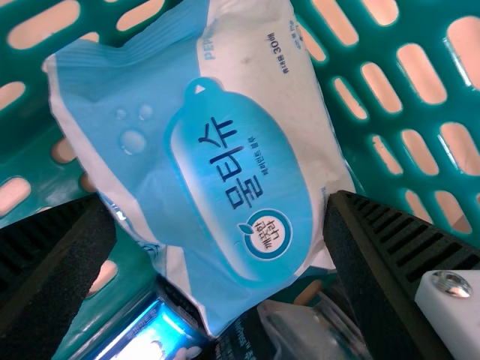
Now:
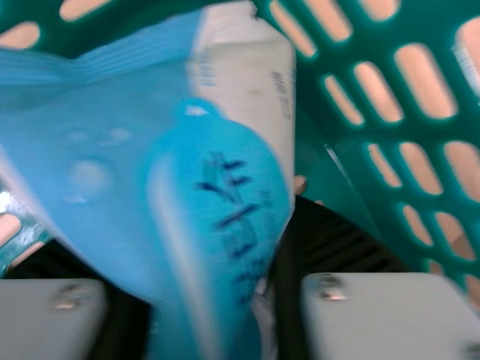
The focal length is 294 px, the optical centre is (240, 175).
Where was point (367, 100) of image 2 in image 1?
[370, 97]
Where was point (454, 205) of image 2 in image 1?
[450, 182]
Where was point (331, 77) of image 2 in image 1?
[338, 79]
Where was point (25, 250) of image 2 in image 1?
hidden
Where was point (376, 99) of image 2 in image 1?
[378, 94]
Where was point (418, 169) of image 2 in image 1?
[417, 154]
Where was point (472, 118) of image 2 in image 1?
[461, 100]
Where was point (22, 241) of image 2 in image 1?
hidden
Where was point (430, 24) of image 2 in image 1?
[422, 26]
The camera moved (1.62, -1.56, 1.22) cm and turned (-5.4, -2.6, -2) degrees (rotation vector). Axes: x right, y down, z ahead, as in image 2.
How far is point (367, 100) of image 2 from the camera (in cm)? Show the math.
In image 1: (370, 97)
Lens distortion: small
With the camera's turn undone = (370, 97) rotated by (5.4, 2.6, 2) degrees = (394, 70)
Shift in y = 70 - 100 = -30 px
Pixels from centre = 70 - 175 = -105 px
Depth = (focal length * move down - pixels from centre * move ahead) / shift = (294 * (-1.56) - (-105) * 1.22) / (-30) = (-458.64 - (-128.1)) / (-30) = -330.54 / (-30) = 11.0 cm
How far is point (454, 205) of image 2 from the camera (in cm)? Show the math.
In image 1: (450, 182)
Lens distortion: small
With the camera's turn undone = (450, 182) rotated by (5.4, 2.6, 2) degrees = (471, 162)
Shift in y = 162 - 205 = -43 px
Pixels from centre = 162 - 175 = -13 px
Depth = (focal length * move down - pixels from centre * move ahead) / shift = (294 * (-1.56) - (-13) * 1.22) / (-43) = (-458.64 - (-15.86)) / (-43) = -442.78 / (-43) = 10.3 cm
